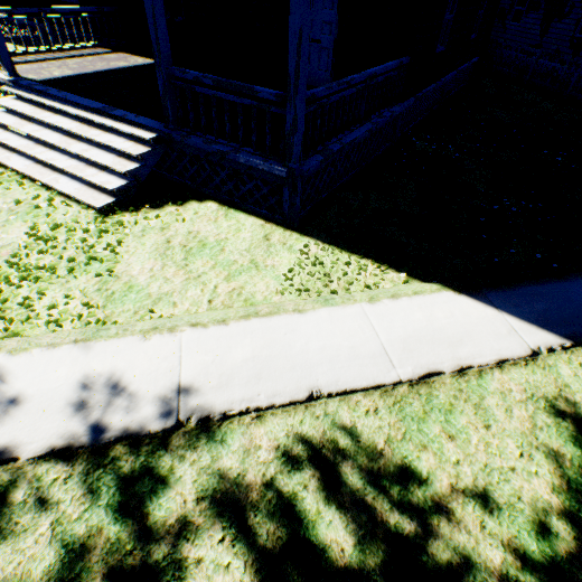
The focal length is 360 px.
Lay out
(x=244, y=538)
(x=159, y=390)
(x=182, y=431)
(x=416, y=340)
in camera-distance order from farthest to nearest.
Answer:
(x=416, y=340) > (x=159, y=390) > (x=182, y=431) > (x=244, y=538)

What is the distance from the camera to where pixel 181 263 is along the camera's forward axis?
17.2ft

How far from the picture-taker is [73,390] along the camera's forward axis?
3660 mm

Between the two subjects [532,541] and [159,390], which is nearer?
[532,541]

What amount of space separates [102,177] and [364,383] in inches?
219

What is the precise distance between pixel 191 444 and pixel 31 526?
1.17 metres

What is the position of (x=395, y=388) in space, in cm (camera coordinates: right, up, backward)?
(110, -101, -375)

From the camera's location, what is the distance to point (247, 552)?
2761mm

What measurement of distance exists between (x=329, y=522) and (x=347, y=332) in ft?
6.31

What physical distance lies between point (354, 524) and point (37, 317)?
402 centimetres

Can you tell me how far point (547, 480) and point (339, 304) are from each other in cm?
263

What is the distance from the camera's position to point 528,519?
9.59 feet

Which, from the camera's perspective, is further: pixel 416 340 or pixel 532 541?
pixel 416 340

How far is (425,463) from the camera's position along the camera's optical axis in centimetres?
322

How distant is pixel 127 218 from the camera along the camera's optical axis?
6.03 m

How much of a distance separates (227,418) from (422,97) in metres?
10.6

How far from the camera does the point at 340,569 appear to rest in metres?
2.69

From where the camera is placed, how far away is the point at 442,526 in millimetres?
2884

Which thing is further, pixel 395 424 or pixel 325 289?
pixel 325 289

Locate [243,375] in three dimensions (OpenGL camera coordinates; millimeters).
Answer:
(-481, -863, -3825)

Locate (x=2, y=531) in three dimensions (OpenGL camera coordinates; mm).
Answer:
(-2058, -1710, -2839)

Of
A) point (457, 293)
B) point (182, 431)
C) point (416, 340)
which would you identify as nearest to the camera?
point (182, 431)

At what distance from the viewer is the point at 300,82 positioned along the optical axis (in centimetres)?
445
